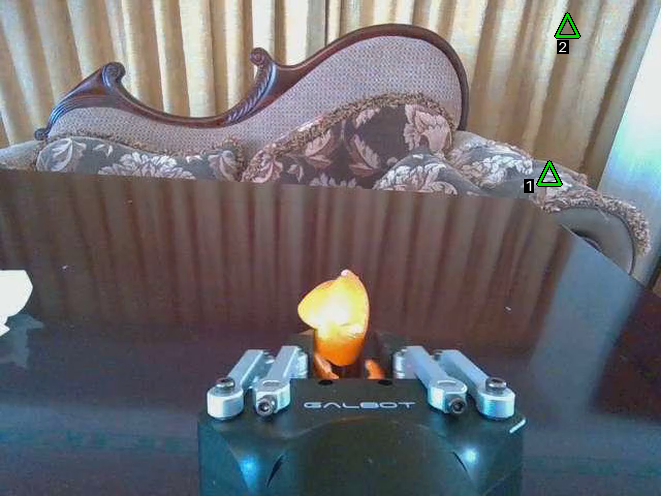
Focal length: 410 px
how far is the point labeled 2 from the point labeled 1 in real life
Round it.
1.4 m.
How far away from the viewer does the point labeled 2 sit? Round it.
1.9 m.
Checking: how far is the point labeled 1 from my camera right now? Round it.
0.9 m.
